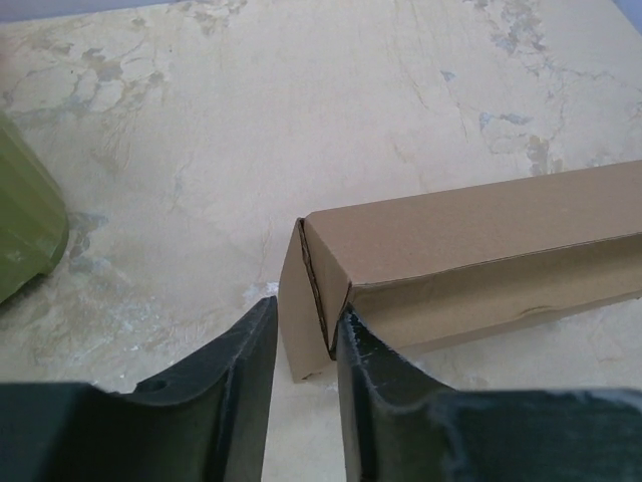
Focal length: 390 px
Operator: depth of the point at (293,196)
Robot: 37.0 centimetres
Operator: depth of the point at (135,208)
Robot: 34.2 centimetres
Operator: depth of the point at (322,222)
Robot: 16.2 centimetres
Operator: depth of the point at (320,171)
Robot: 38.5 centimetres
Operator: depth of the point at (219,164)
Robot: 37.1 centimetres
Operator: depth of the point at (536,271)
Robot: 16.3 centimetres
